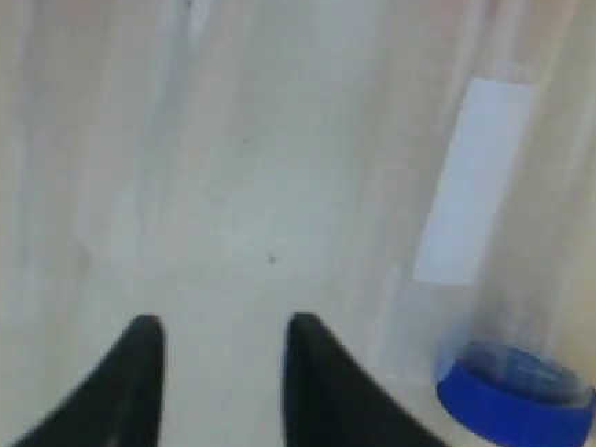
the orange-capped tube @ column 473, row 178 forward separation from the gripper tips along the gripper's pointing direction (inches) = 1.8
wrist image vertical delta from the gripper's centerline to the blue cap @ column 517, row 403 (inches) = down 1.2
the blue cap @ column 517, row 403 L/R of the jaws = right
tool-frame planar gripper move to the orange-capped tube @ column 473, row 178 (inches) = right 2.2, up 0.7
the blue cap @ column 517, row 403 along-axis offset from fingertips (inches) = 1.0
